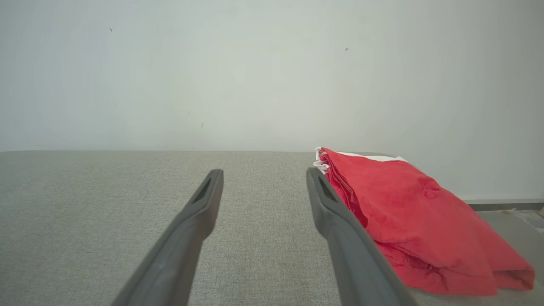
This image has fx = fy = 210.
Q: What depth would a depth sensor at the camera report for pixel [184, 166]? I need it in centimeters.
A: I'd estimate 38.7 cm.
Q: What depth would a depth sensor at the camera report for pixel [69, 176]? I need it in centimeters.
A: I'd estimate 34.6 cm.
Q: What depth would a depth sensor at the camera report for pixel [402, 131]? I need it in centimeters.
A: I'd estimate 61.8 cm.
